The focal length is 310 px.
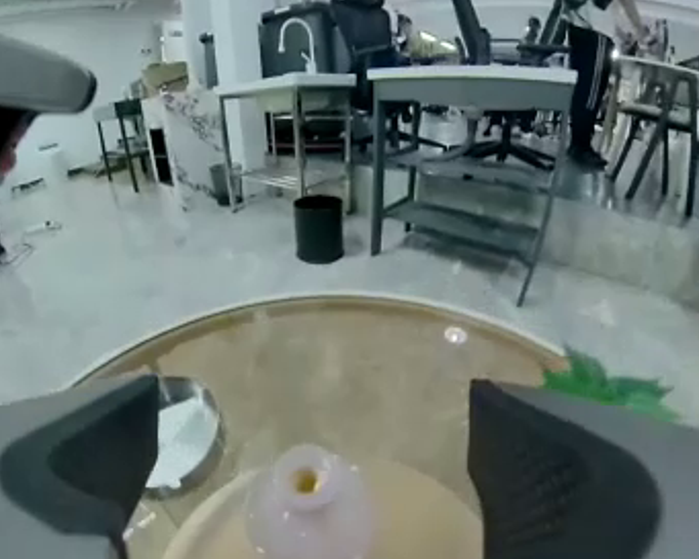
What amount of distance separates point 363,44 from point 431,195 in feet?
3.49

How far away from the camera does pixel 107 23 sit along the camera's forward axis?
2.95 metres

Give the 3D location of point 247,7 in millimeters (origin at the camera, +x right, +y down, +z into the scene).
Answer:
(-626, -1768, 1487)

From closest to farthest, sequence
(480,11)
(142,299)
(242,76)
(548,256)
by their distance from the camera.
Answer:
(142,299) → (548,256) → (242,76) → (480,11)

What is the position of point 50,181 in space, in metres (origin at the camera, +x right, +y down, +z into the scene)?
(-4.295, -1.306, 3.117)

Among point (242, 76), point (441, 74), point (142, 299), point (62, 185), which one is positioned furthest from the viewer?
point (62, 185)

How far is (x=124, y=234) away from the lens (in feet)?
5.25

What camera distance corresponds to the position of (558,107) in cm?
72.3

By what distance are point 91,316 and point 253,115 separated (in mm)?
1588

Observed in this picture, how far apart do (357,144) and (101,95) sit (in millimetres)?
4751

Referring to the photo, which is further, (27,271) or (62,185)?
(62,185)

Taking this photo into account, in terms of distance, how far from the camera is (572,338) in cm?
94.2

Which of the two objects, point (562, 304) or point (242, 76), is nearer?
point (562, 304)

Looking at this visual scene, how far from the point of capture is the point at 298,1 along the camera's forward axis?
7.828ft

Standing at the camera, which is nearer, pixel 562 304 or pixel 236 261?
pixel 562 304

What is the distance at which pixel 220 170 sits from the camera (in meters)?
1.97

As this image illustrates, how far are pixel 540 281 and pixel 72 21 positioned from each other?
20.642 feet

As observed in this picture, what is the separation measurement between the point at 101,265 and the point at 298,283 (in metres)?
1.06

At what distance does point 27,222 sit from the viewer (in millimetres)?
1803

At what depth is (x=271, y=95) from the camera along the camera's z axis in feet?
4.47

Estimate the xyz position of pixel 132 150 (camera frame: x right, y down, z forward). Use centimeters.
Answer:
(-210.4, -122.4, 240.5)

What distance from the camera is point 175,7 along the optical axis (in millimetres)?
3616

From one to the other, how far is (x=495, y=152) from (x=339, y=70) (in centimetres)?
110.2
